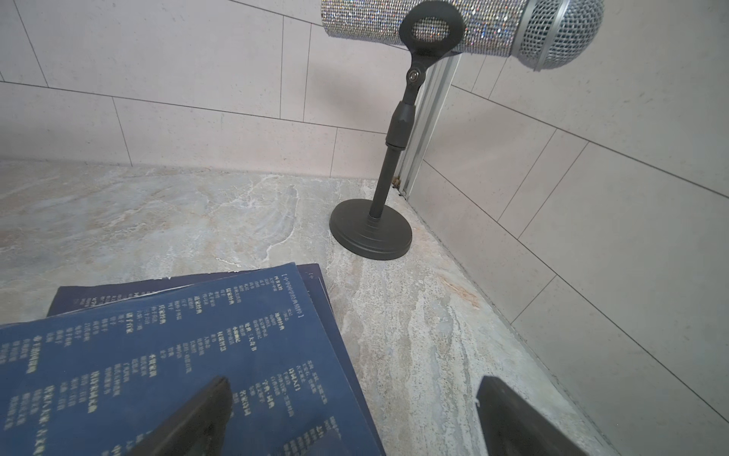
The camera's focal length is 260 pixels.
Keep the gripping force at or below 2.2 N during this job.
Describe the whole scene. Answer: A sparkly microphone sits in a black stand with a round base, near the corner of two pale panelled walls. In front of it, dark blue flat items covered in rows of light printed text overlap on a marbled surface. Two dark gripper fingers show at the bottom edge.
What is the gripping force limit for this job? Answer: 2.2 N
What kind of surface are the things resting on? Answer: They are on a grey and beige surface with a marbled, stone-like pattern.
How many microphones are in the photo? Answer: One
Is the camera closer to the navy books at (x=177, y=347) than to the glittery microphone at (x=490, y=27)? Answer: yes
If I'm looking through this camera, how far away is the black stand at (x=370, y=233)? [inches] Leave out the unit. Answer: 13.1
